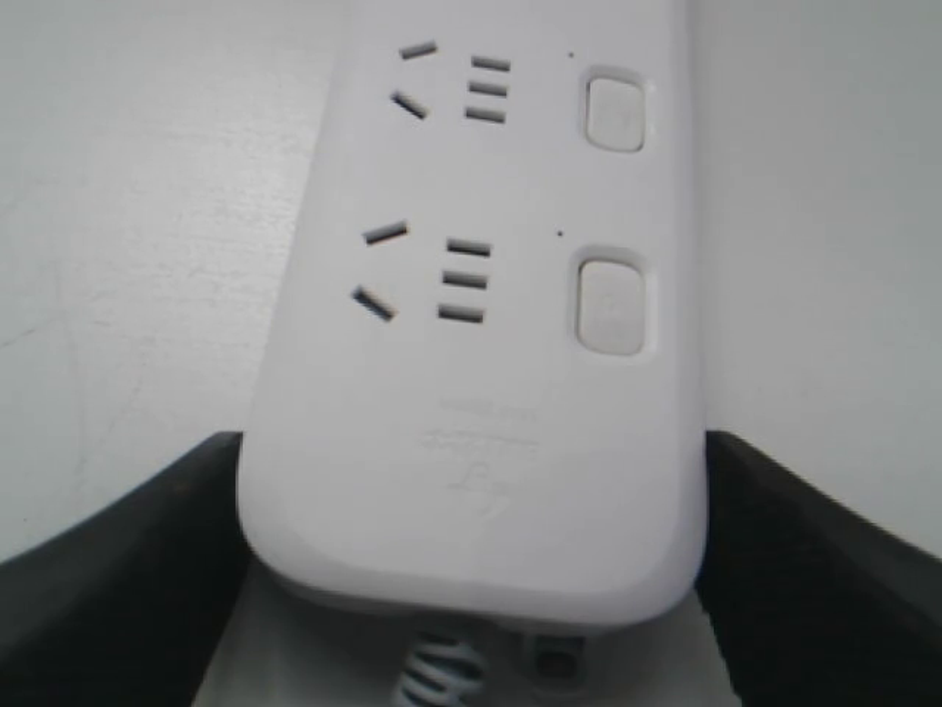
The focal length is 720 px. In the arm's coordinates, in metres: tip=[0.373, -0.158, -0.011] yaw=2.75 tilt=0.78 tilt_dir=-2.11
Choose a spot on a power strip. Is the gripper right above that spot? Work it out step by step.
Power strip: at (471, 370)
Going straight down, the gripper lands at: (478, 514)
Error right in the picture ≈ -0.004 m
Error up in the picture ≈ 0.018 m
Picture right, in the arm's axes = (cos(yaw), sin(yaw)) = (cos(2.75), sin(2.75)) = (-0.924, 0.382)
Picture up, in the arm's axes = (-sin(yaw), cos(yaw)) = (-0.382, -0.924)
Move = error right × picture right + error up × picture up = -0.004 × (-0.924, 0.382) + 0.018 × (-0.382, -0.924) = (-0.003, -0.018) m
New position = tip + move = (0.373, -0.158) + (-0.003, -0.018) = (0.370, -0.176) m
Length of the move = √((-0.003)² + (-0.018)²) = 0.018 m
Lined up (within 0.02 m)? 0.018 < 0.02, so yes
